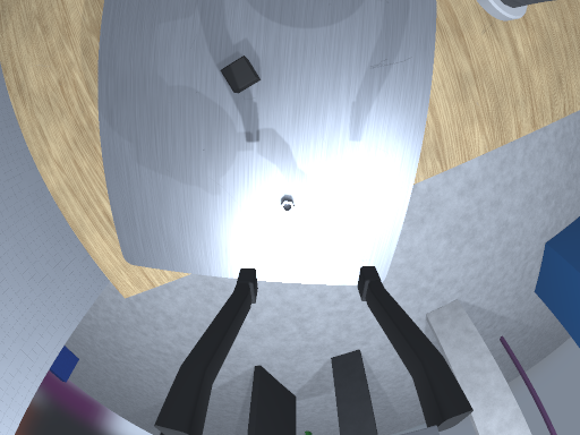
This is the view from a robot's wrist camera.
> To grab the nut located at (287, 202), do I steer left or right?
Left
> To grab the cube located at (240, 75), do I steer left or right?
Left
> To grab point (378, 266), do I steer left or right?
Right
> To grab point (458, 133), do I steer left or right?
Right
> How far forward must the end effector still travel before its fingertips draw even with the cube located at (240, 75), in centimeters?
8.1 centimeters
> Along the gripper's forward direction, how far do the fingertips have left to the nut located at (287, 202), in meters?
0.099 meters
